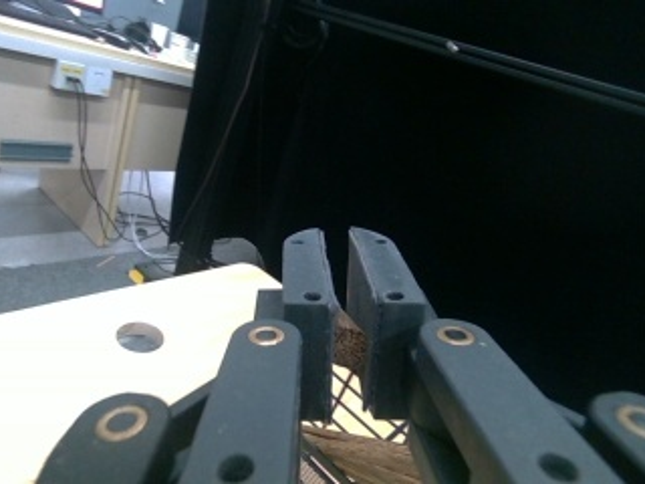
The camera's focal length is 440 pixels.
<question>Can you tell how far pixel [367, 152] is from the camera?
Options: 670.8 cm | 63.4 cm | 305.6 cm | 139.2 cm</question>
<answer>139.2 cm</answer>
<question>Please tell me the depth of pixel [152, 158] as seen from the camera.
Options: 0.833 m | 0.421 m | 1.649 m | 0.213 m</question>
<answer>1.649 m</answer>
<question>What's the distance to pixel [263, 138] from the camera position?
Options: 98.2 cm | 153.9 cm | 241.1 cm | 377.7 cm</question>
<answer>153.9 cm</answer>
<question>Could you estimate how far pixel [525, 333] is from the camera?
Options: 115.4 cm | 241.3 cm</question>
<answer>115.4 cm</answer>
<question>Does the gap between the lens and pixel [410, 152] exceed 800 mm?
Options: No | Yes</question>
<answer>Yes</answer>
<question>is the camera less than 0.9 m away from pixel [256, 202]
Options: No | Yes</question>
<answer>No</answer>
